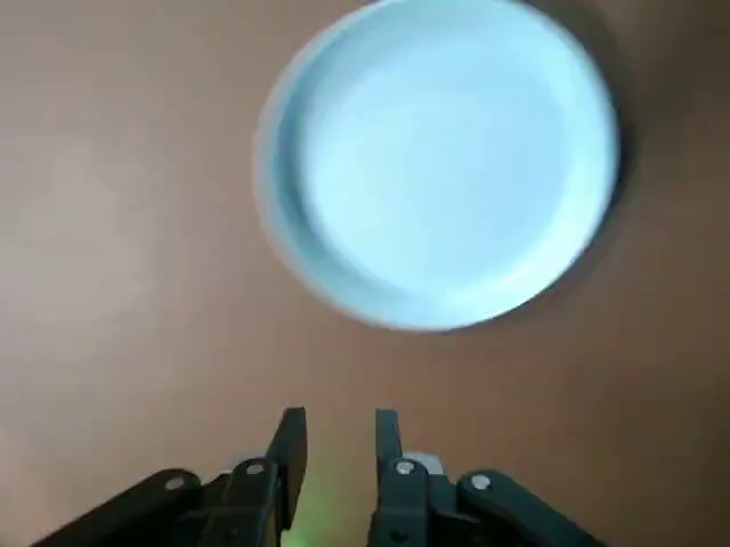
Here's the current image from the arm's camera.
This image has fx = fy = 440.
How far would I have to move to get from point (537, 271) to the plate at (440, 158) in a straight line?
~8.9 centimeters
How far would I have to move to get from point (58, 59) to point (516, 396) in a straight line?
~34.8 centimeters
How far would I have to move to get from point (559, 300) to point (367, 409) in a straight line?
~16.1 centimeters
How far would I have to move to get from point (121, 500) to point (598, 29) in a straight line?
~25.4 centimeters
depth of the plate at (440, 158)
~24.0 centimeters
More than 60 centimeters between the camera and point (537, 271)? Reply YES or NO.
NO
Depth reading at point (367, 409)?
~33.9 centimeters
